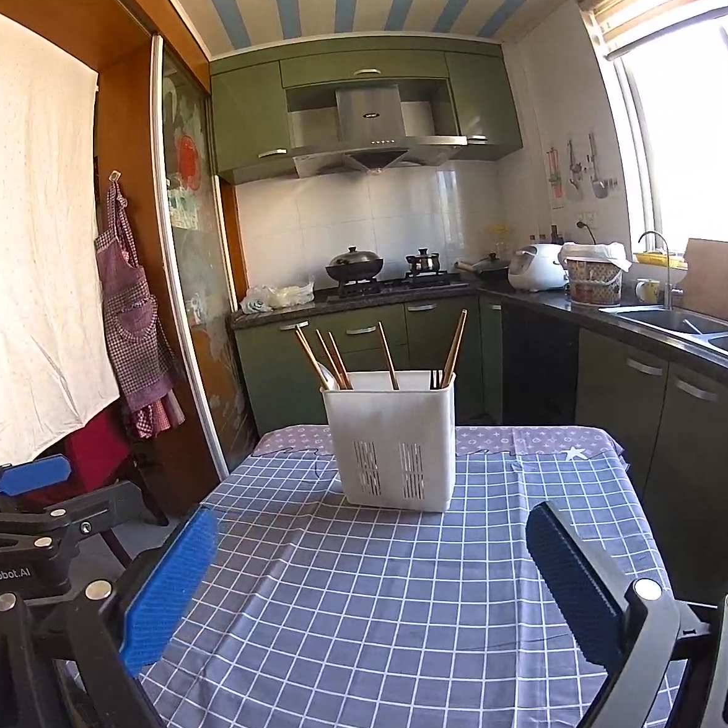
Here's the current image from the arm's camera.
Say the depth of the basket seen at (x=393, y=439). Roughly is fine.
I'd estimate 42 cm.
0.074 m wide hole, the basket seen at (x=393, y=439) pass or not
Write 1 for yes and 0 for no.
0
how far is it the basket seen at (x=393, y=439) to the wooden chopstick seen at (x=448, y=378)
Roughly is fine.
Roughly 9 cm in a straight line.
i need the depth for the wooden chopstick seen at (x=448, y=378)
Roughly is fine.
It's roughly 41 cm from the lens.
